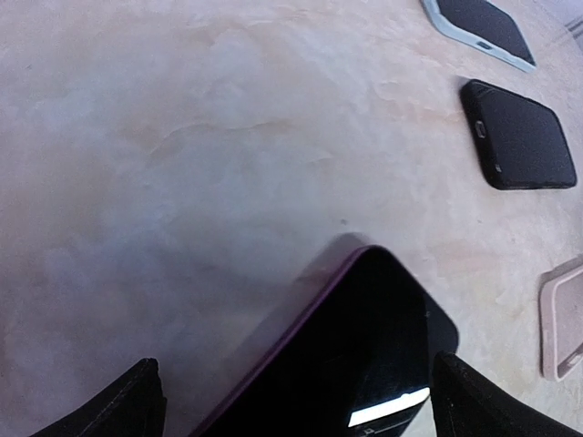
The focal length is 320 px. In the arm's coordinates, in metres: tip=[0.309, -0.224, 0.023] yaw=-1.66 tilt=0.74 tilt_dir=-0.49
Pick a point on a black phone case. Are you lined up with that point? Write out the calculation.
Black phone case: at (516, 132)
Where the gripper would land, going straight down: (283, 368)
Offset right in the image ≈ 0.168 m
Offset up in the image ≈ 0.124 m
Image right, in the arm's axes = (cos(yaw), sin(yaw)) = (cos(-1.66), sin(-1.66)) = (-0.089, -0.996)
Image up, in the arm's axes = (-sin(yaw), cos(yaw)) = (0.996, -0.089)
Move = offset right · image right + offset up · image up = 0.168 · (-0.089, -0.996) + 0.124 · (0.996, -0.089) = (0.109, -0.178) m
Target = tip + move = (0.309, -0.224) + (0.109, -0.178) = (0.418, -0.402) m
Distance to move = √(0.109² + (-0.178)²) = 0.209 m
Lined up (within 0.02 m)? 0.209 ≥ 0.02, so no
